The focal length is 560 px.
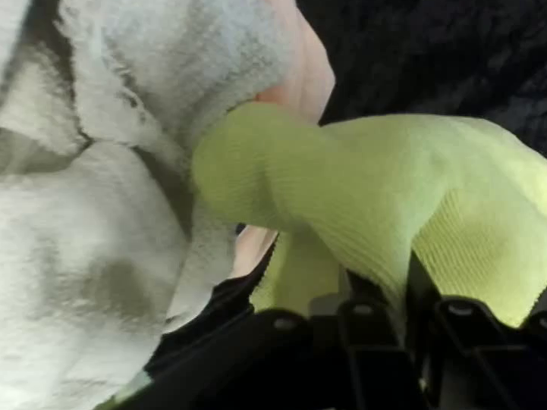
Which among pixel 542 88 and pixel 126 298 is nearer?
pixel 126 298

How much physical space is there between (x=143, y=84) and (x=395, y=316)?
0.107 metres

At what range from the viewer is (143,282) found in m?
0.225

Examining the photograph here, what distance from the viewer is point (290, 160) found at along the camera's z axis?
16.3cm

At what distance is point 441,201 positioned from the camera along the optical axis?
6.60 inches

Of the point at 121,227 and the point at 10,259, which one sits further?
the point at 121,227

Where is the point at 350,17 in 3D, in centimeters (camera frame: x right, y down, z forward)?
(4.5, -11.0, 32.8)

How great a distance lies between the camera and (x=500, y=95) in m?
0.375

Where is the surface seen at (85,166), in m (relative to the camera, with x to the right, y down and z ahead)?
(-0.065, -0.013, 0.194)

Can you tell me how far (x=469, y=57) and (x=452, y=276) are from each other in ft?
0.766

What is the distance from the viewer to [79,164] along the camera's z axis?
0.636 feet

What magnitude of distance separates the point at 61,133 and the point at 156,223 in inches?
1.95

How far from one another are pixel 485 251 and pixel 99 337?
0.483ft

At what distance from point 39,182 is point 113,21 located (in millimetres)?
61

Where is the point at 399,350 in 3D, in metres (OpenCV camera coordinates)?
(0.024, 0.027, 0.104)

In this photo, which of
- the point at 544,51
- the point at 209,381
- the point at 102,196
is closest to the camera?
the point at 209,381

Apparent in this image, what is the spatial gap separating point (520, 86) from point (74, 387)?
329mm

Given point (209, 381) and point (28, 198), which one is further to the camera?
point (28, 198)

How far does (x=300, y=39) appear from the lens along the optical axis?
11.60 inches

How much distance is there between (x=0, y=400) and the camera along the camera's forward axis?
0.684 feet

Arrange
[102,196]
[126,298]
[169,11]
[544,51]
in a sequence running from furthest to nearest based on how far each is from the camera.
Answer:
[544,51], [126,298], [102,196], [169,11]

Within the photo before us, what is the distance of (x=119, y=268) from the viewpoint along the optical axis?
21.3 centimetres

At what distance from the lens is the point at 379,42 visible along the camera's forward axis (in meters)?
0.338
